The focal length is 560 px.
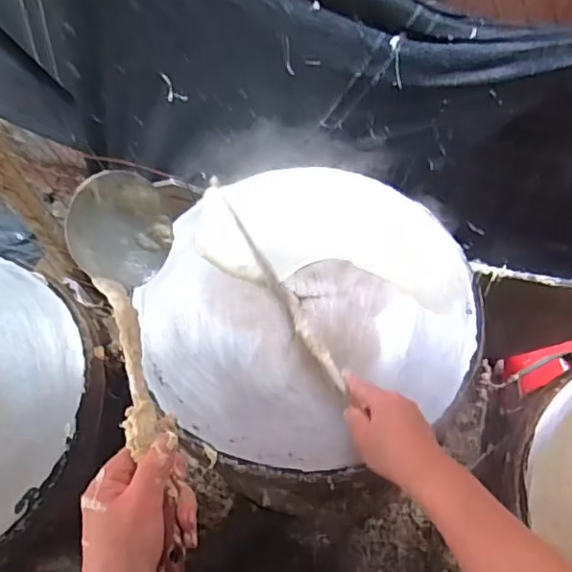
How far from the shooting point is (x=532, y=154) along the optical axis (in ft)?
4.411

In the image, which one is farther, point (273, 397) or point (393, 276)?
point (393, 276)

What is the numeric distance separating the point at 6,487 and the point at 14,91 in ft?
4.161

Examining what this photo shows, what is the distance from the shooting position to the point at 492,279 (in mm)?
717

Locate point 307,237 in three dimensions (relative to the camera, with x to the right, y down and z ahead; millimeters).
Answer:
(27, -49, 654)

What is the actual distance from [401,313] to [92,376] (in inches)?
13.29

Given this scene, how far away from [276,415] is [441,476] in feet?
0.623

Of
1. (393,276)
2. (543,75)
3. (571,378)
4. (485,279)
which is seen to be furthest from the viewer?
(543,75)

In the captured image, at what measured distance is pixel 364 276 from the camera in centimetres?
62.6

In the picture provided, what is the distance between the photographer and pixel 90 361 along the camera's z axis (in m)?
0.608

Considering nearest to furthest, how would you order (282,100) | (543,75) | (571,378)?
(571,378) < (543,75) < (282,100)

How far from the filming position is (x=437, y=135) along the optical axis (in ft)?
4.224

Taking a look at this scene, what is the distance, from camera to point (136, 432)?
1.323 ft

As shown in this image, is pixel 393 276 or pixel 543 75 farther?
pixel 543 75

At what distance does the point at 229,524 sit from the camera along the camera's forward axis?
4.118ft

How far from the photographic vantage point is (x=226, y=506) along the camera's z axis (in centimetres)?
97.8

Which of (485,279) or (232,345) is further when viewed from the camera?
(485,279)

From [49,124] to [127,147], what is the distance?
0.851 feet

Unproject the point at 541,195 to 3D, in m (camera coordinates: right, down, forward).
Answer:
(0.656, -0.218, 1.456)

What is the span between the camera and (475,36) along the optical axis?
1133 millimetres

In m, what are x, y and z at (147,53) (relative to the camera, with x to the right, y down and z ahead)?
(-0.285, -0.470, 1.296)

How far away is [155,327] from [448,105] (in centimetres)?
88.6

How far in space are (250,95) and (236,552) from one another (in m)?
1.033
